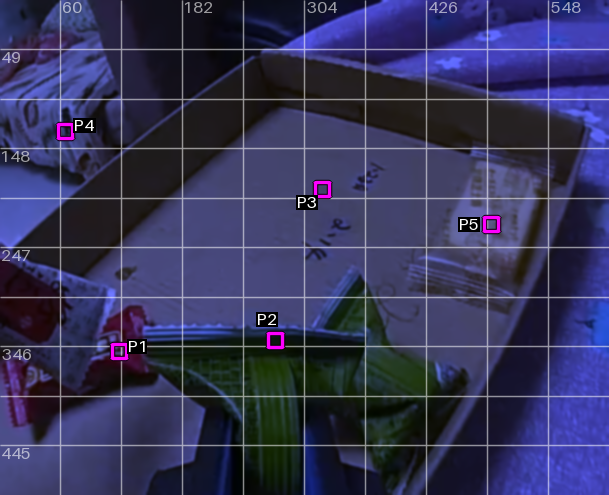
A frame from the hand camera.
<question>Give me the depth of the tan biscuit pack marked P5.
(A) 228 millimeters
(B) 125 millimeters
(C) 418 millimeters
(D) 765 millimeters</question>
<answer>(A)</answer>
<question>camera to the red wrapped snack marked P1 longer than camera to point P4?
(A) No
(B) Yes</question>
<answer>(A)</answer>
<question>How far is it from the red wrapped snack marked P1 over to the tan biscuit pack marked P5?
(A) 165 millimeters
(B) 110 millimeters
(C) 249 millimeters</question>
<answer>(A)</answer>
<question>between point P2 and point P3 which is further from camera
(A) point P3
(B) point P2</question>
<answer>(A)</answer>
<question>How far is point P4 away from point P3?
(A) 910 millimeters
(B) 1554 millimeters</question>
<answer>(B)</answer>
